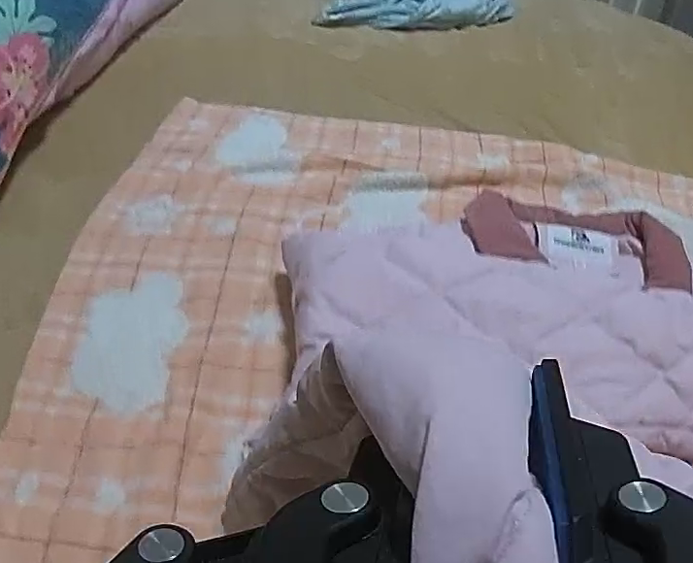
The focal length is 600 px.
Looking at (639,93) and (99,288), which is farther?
(639,93)

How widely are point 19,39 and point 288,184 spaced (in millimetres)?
357

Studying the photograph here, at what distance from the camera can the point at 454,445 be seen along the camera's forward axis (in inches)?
3.52

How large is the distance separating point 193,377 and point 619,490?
0.38 m

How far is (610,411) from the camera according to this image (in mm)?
339

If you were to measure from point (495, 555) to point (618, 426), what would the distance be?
299 mm

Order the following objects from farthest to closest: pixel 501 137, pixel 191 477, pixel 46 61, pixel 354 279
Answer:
pixel 501 137 > pixel 46 61 > pixel 354 279 > pixel 191 477

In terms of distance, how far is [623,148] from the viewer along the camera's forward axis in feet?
2.59

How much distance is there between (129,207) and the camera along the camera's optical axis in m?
0.56

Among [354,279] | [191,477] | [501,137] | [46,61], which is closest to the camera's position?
[191,477]

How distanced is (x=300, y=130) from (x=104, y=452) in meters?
0.46

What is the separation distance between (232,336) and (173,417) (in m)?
0.09

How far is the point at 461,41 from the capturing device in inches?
41.07

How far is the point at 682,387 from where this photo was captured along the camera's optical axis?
0.37 m

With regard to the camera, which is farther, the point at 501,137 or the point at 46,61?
the point at 501,137

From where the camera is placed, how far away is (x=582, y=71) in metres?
1.02

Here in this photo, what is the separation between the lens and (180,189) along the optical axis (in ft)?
1.93

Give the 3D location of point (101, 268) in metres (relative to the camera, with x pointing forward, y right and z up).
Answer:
(0.501, -0.220, 0.008)

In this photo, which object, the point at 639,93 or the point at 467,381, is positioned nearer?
the point at 467,381

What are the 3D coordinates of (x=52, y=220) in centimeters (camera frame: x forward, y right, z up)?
(54.2, -29.6, 5.3)

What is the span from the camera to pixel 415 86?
2.776ft

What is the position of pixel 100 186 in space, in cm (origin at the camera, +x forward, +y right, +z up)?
(58.7, -26.3, 9.2)

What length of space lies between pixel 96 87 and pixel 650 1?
2726 mm
